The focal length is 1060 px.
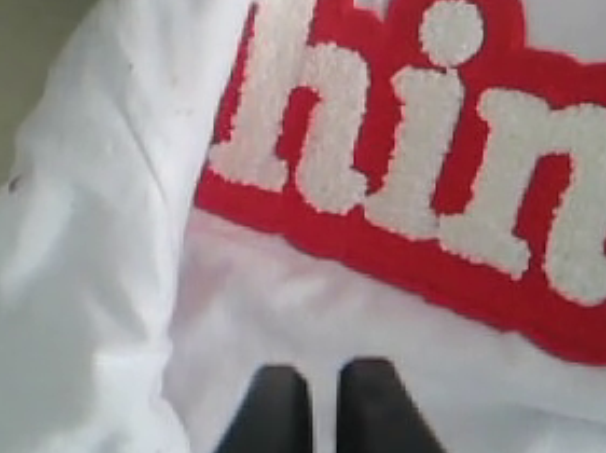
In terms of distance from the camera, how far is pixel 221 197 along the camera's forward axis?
0.966 ft

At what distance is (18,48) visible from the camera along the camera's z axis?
1.132 feet

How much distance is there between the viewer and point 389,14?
278mm

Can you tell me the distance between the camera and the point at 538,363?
9.88 inches

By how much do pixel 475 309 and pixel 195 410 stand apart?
8.4cm

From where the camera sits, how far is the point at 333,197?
28.0cm

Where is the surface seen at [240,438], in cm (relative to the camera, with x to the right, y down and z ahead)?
(-0.6, 1.9, 9.9)

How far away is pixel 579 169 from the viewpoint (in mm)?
247

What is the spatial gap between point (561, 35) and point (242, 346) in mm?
116

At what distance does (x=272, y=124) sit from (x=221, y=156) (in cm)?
1.8

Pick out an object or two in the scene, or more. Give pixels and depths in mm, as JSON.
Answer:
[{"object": "red lettering", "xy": [600, 203], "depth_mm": 244}]

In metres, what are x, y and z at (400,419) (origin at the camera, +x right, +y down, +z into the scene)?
(0.009, 0.018, 0.102)

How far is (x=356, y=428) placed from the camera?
100 millimetres

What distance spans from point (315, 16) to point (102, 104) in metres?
0.064

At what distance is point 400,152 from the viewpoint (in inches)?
10.71
